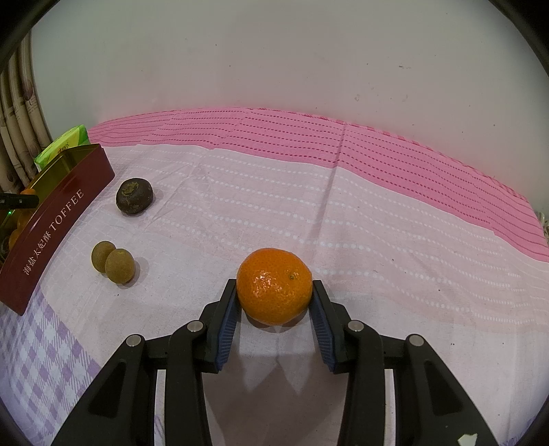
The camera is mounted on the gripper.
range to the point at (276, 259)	10.6 cm
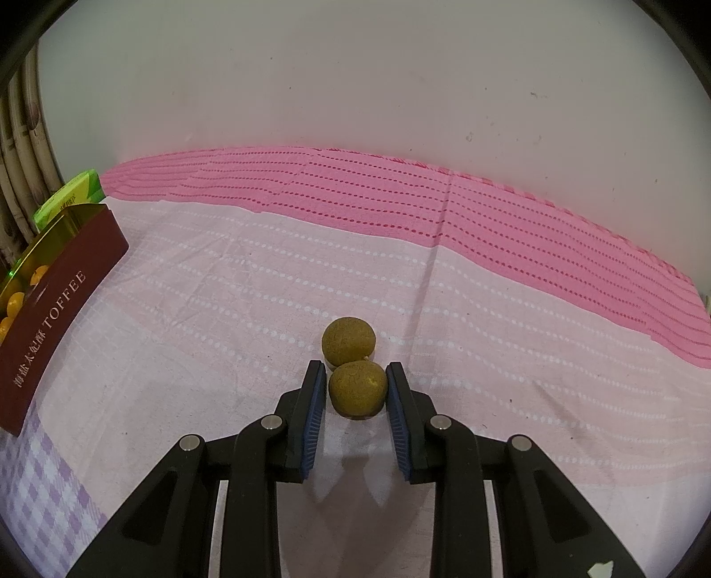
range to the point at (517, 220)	21.3 cm
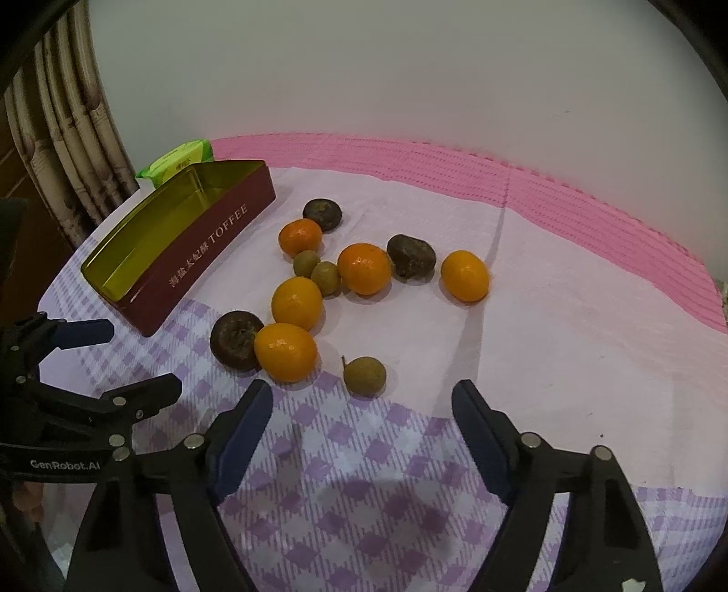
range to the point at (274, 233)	27.5 cm
